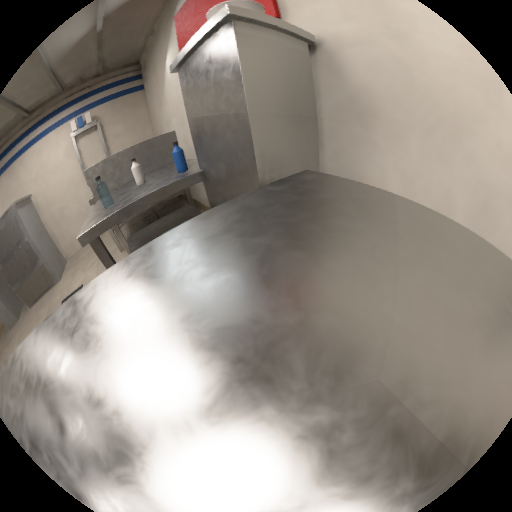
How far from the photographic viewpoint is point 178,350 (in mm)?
165

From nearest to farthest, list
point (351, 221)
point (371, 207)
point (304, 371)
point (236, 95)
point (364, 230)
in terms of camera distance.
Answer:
point (304, 371) → point (364, 230) → point (351, 221) → point (371, 207) → point (236, 95)

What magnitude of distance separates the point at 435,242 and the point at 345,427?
33.9 cm

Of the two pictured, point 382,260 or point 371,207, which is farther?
point 371,207

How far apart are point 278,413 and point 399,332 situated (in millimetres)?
145

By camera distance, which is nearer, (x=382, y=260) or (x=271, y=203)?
(x=382, y=260)

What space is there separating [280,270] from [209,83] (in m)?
0.745

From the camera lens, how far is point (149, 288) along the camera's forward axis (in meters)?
0.242

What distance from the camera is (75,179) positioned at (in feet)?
6.407

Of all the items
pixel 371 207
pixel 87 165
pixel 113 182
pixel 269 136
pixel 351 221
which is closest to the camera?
pixel 351 221

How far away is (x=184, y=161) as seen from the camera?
3.048ft

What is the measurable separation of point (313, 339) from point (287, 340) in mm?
26

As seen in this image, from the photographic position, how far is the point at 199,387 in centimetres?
13.4

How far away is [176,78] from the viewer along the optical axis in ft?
3.939

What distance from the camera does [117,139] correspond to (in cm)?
220.0

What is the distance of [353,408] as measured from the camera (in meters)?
0.099

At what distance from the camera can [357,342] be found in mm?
146

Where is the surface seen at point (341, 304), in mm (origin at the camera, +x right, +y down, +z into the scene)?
(95, 54, 183)

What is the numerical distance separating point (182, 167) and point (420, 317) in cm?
117.8

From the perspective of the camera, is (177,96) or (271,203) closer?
(271,203)

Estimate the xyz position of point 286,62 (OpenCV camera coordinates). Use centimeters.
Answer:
(11.4, -72.2, 39.6)

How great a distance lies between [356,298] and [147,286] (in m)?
0.291

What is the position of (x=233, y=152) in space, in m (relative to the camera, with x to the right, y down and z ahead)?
(-0.085, -0.393, 0.612)
